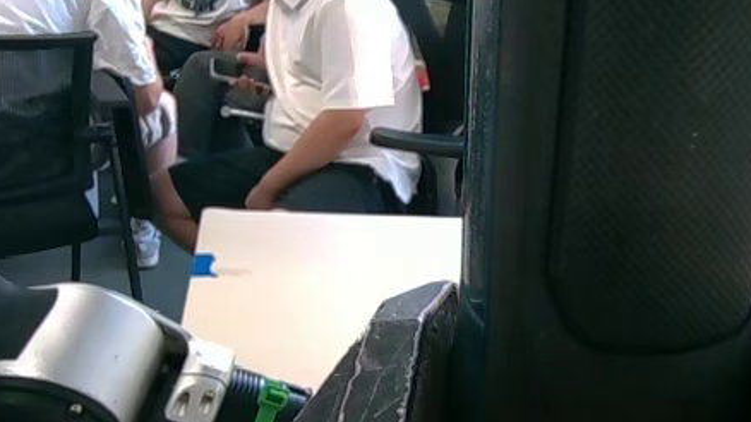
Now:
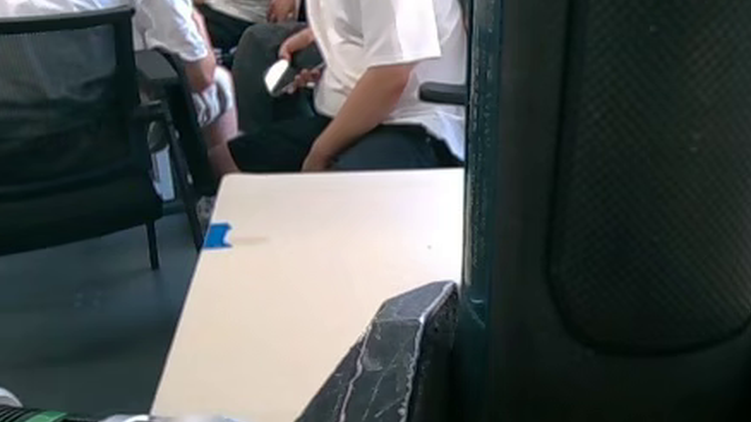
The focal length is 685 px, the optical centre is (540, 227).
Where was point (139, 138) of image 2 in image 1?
[83, 158]
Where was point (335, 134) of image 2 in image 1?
[286, 169]
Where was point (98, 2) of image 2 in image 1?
[52, 21]
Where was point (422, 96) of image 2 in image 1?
[372, 140]
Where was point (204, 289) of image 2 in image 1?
[193, 315]
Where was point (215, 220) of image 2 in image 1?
[199, 250]
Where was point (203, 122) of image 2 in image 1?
[145, 146]
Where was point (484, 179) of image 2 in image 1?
on the gripper
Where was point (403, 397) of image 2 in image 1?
on the gripper
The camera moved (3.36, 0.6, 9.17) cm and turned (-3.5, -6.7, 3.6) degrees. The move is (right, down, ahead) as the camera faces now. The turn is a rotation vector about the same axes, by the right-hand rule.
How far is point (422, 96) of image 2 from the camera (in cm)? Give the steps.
In image 1: (372, 140)
Lens distortion: small
With the camera's turn undone = (372, 140) rotated by (3.5, 6.7, -3.6) degrees = (447, 108)
Disparity in x = 447 - 422 = 25 px
Pixels from centre = 447 - 540 = -93 px
Depth = (focal length · move right - pixels from centre · move ahead) / disparity = (685 · 3.36 - (-93) · 9.17) / 25 = (2301.6 - (-852.81)) / 25 = 3154.41 / 25 = 126.2 cm
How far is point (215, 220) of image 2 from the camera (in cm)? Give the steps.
In image 1: (199, 250)
Lens distortion: small
With the camera's turn undone = (199, 250) rotated by (3.5, 6.7, -3.6) degrees = (295, 226)
Disparity in x = 295 - 215 = 80 px
Pixels from centre = 295 - 540 = -245 px
Depth = (focal length · move right - pixels from centre · move ahead) / disparity = (685 · 3.36 - (-245) · 9.17) / 80 = (2301.6 - (-2246.65)) / 80 = 4548.25 / 80 = 56.9 cm
